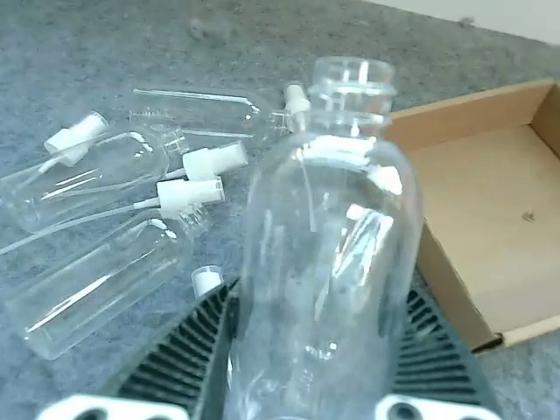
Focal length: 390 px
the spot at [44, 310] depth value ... 229 mm
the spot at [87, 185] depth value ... 278 mm
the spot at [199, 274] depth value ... 229 mm
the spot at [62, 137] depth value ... 296 mm
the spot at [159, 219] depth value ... 265 mm
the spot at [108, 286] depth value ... 238 mm
